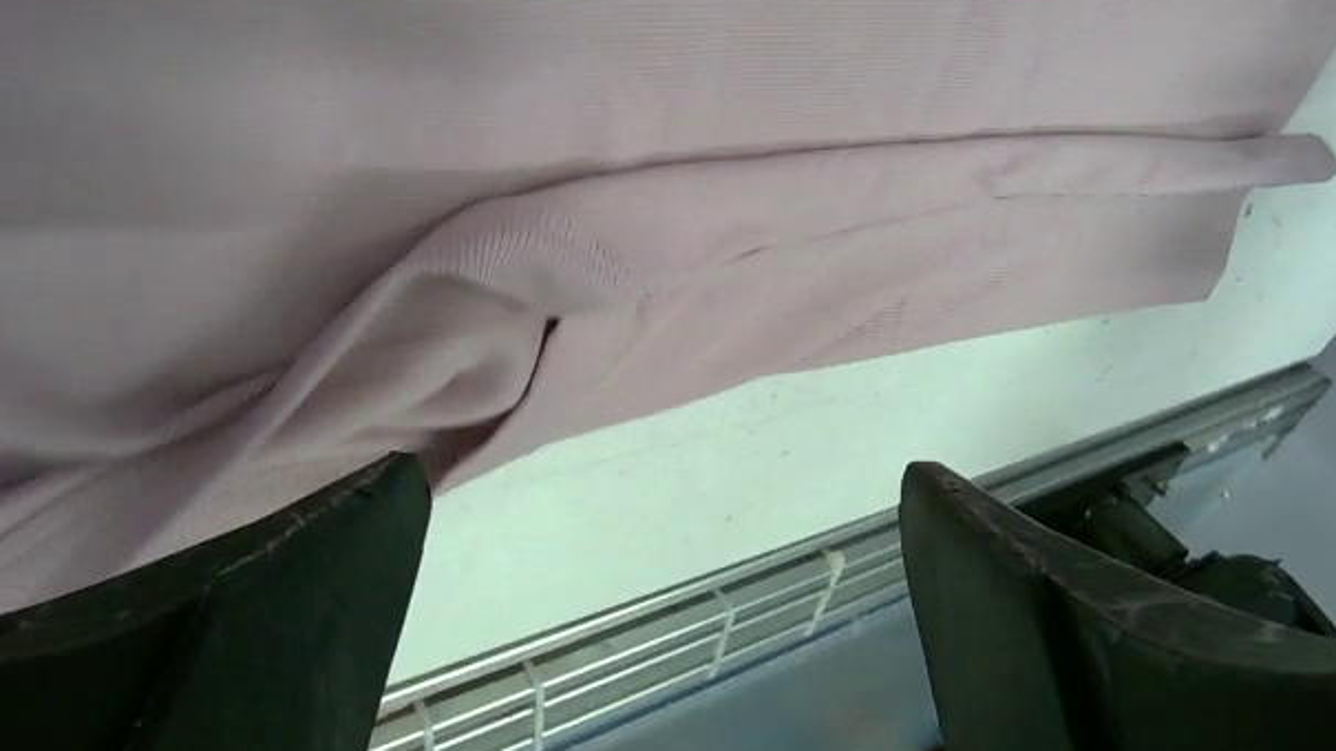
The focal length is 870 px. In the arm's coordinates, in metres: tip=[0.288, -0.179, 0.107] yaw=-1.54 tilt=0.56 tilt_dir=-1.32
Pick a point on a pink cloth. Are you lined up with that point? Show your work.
Pink cloth: pixel (405, 146)
Where the gripper would land: (502, 266)
Error right in the picture: about -0.010 m
Error up in the picture: about 0.023 m
Picture right, in the arm's axes = (cos(yaw), sin(yaw)) = (cos(-1.54), sin(-1.54)) = (0.031, -1.000)
Picture up, in the arm's axes = (-sin(yaw), cos(yaw)) = (1.000, 0.031)
Move = error right * picture right + error up * picture up = -0.010 * (0.031, -1.000) + 0.023 * (1.000, 0.031) = (0.023, 0.011) m
Goal = tip + move = (0.288, -0.179) + (0.023, 0.011) = (0.311, -0.168) m
Distance to move = sqrt(0.023^2 + 0.011^2) = 0.025 m
Lined up (within 0.02 m)? 0.025 >= 0.02, so no
